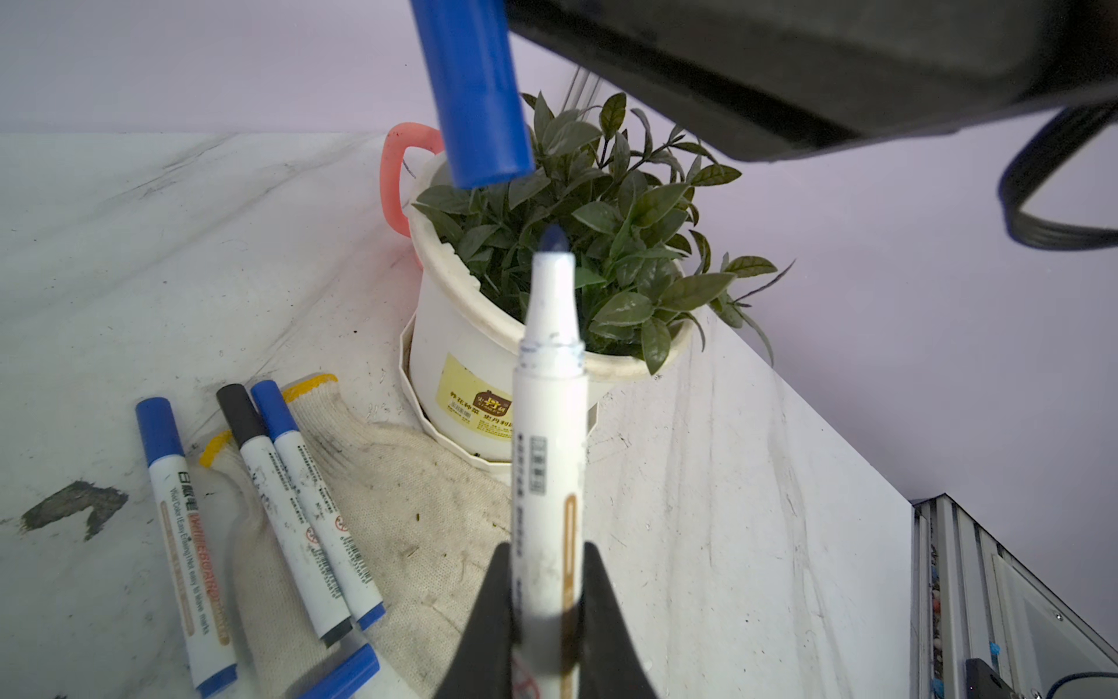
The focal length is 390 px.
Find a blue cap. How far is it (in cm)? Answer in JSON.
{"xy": [478, 91], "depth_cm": 5.7}
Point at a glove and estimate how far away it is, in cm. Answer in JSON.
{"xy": [423, 514], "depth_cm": 23.5}
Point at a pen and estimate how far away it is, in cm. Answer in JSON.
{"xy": [548, 435], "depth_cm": 6.2}
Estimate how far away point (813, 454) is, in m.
0.445
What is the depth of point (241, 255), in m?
0.291
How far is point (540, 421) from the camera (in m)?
0.061
